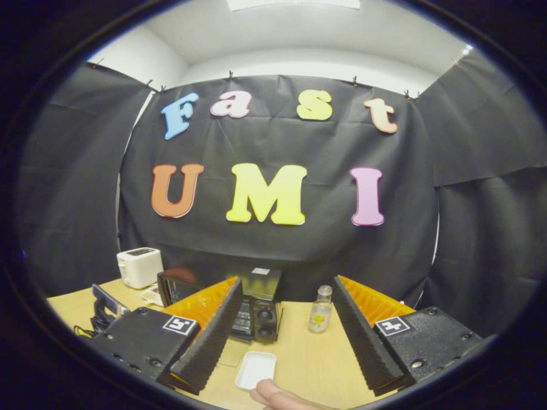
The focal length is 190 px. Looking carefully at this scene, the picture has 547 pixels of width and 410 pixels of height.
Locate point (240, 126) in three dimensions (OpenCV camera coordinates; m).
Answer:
(-0.181, -0.478, 0.885)

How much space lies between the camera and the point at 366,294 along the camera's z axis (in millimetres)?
105

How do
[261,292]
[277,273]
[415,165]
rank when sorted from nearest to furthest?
[261,292], [277,273], [415,165]

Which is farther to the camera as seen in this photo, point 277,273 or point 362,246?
point 362,246

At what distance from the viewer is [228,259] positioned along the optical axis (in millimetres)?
808

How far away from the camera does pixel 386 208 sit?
0.737 meters

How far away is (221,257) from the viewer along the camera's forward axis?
81.1 cm

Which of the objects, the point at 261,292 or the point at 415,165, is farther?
the point at 415,165

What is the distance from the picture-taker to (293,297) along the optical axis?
2.465 ft

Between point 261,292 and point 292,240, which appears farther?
point 292,240

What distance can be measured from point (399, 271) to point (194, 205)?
1.083 meters

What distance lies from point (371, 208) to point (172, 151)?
3.477 ft

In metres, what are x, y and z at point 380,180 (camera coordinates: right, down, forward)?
(0.505, -0.138, 0.756)

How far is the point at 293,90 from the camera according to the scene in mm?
882

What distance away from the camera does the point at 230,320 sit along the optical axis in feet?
0.331

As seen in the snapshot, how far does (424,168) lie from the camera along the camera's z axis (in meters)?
0.706

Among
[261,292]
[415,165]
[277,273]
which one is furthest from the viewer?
[415,165]

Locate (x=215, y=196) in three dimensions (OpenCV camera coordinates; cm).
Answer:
(-27.8, -4.9, 84.6)

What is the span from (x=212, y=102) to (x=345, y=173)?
2.901 feet

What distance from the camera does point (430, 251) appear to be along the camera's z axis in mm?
646

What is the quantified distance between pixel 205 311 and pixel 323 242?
73.2 centimetres

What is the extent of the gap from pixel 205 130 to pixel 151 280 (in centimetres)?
90.0

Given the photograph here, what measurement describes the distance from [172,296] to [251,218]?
50.9cm
